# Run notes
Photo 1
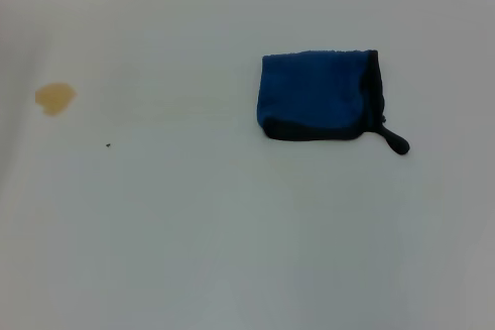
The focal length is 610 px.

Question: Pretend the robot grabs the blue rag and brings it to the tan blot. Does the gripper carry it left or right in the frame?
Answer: left

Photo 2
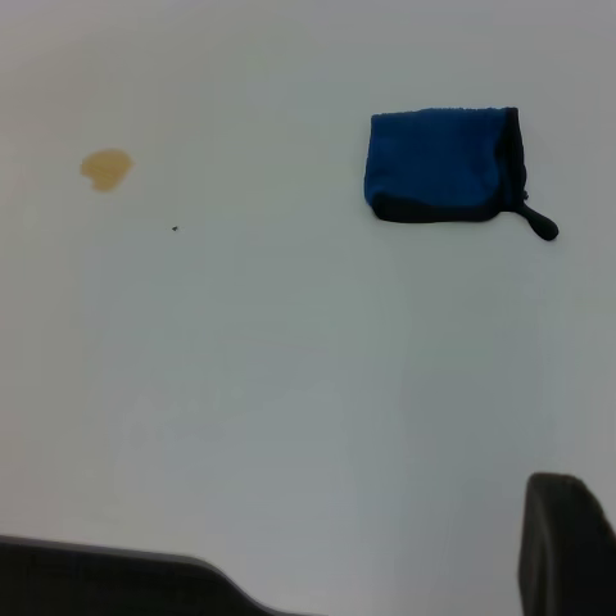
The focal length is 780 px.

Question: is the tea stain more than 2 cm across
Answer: yes

